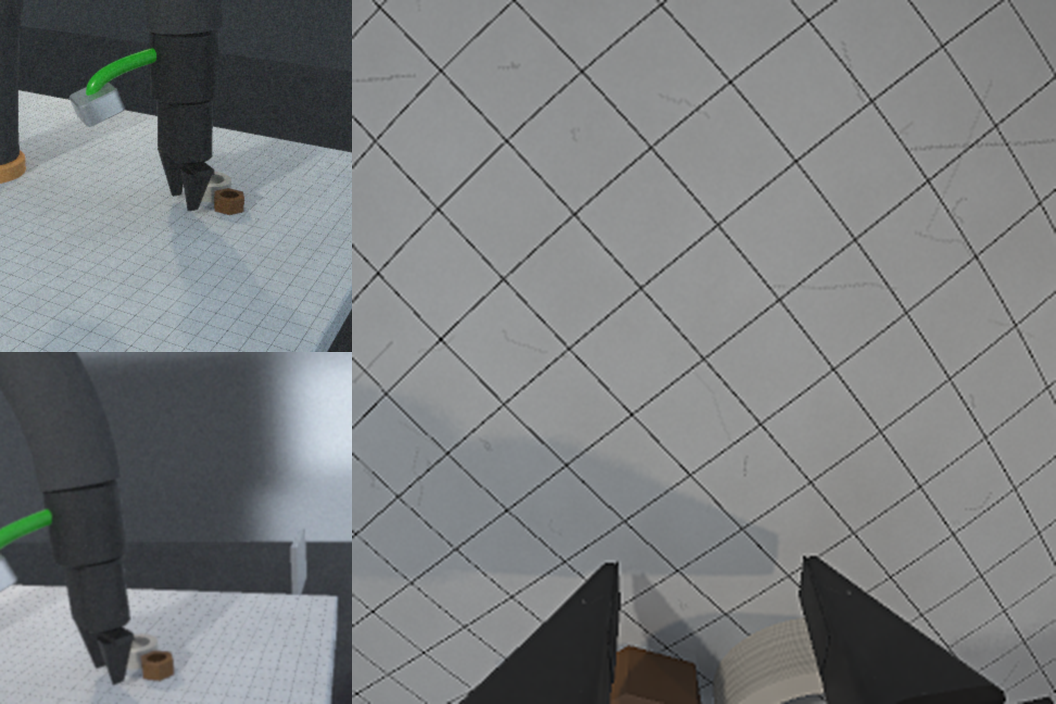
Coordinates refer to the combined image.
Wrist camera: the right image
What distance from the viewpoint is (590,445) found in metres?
0.133

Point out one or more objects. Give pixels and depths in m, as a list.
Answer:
- nut (653, 691): 0.142 m

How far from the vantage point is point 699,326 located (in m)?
0.125

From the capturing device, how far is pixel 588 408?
0.130m

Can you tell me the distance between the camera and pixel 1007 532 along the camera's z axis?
0.487 ft

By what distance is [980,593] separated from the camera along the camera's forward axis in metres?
0.155

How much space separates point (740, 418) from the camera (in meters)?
0.133

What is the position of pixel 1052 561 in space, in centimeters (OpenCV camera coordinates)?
(9.7, 5.6, 15.4)

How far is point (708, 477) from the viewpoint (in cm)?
13.7

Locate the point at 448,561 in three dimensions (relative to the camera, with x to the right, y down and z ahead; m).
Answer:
(-0.061, 0.051, 0.142)

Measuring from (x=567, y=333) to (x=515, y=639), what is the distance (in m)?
0.086

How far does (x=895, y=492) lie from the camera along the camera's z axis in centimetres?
14.2
